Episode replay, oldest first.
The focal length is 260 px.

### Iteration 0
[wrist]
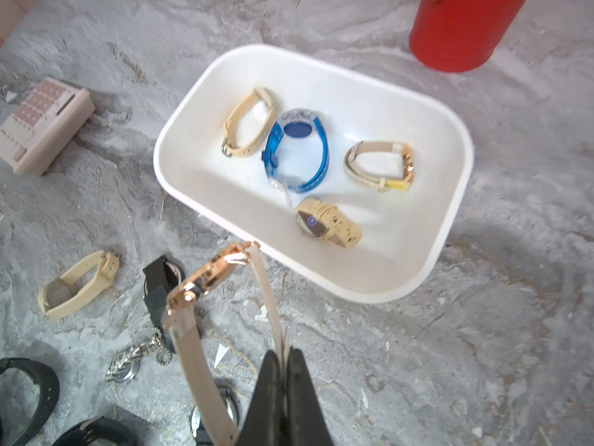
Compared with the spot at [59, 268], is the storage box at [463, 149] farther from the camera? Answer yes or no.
No

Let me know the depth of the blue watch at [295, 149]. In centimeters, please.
28.1 cm

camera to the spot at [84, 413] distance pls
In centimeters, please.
23.0 cm


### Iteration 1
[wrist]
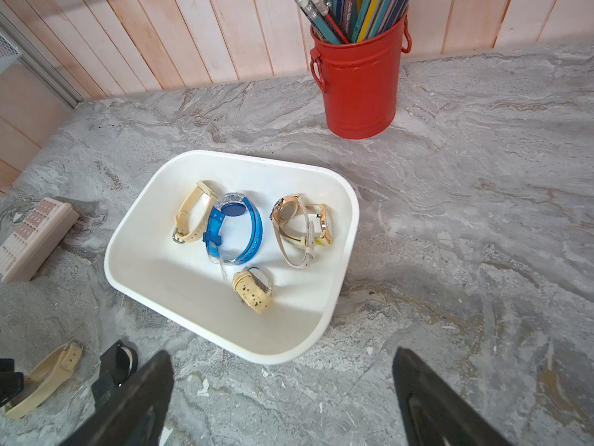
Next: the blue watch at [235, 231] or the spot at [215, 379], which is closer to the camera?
The spot at [215, 379]


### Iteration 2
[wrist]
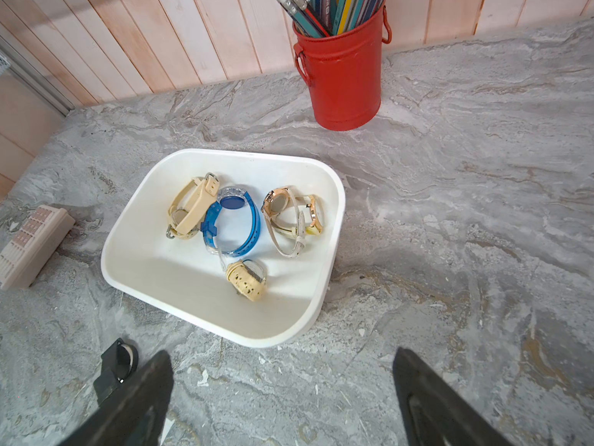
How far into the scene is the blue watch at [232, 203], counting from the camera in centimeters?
31.6 cm

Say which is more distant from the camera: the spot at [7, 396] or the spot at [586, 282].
The spot at [7, 396]

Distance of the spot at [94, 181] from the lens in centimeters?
46.3 cm

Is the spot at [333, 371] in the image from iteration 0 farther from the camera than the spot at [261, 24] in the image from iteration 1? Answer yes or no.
No


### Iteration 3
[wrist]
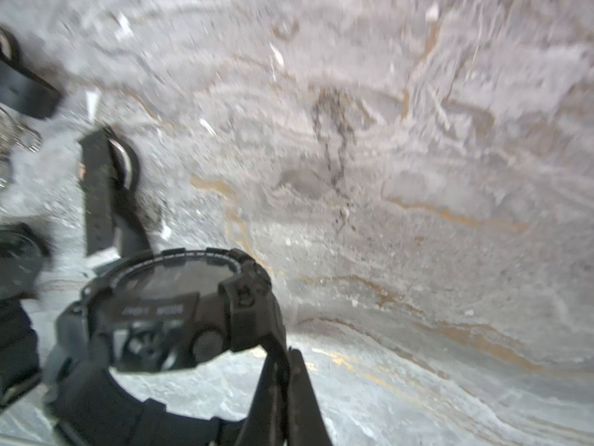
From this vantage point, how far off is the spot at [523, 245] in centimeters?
12.8 cm

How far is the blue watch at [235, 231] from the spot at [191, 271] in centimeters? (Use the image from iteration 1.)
6.9 cm

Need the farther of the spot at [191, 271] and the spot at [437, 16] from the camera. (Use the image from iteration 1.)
The spot at [437, 16]

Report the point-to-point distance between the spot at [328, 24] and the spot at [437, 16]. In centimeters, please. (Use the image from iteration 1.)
23.5 cm

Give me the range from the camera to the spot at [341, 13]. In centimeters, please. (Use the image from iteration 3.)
13.5 cm

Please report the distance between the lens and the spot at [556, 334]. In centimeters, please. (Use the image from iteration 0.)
21.1 cm

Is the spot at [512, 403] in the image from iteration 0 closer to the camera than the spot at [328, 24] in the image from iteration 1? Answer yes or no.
Yes

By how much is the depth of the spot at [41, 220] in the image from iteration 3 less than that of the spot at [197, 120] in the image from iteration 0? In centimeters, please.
7.8 cm

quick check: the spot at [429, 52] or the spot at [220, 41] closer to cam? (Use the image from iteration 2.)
The spot at [429, 52]

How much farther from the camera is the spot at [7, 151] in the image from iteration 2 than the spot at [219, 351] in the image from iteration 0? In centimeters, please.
30.6 cm

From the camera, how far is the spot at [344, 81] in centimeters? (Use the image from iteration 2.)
29.1 cm

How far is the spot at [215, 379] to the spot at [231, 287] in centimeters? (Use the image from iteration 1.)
8.3 cm

